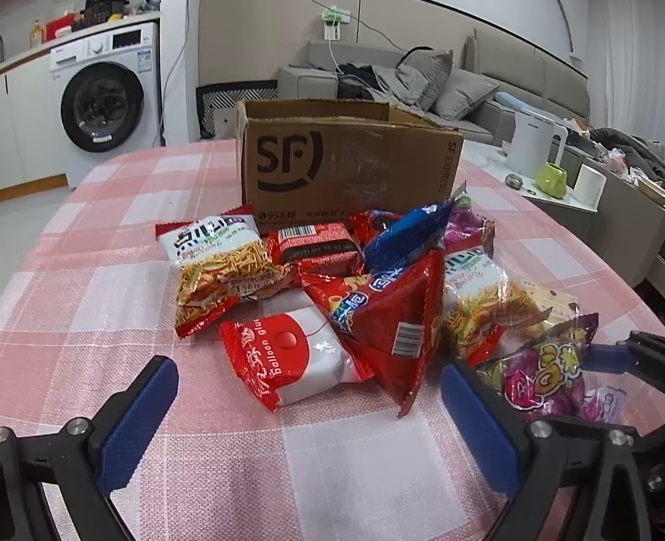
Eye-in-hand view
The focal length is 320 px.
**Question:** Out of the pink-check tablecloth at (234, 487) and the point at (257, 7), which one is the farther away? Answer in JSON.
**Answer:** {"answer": "point at (257, 7)"}

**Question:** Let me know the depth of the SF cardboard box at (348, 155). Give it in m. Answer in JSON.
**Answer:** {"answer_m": 0.294}

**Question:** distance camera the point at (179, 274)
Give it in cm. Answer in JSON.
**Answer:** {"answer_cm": 21.1}

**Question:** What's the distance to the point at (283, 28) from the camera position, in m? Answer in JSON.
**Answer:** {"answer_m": 1.945}

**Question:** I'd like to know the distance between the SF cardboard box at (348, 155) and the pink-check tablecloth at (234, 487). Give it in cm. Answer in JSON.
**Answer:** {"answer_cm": 28.4}

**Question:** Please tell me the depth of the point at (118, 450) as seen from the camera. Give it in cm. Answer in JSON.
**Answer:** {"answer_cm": 5.9}

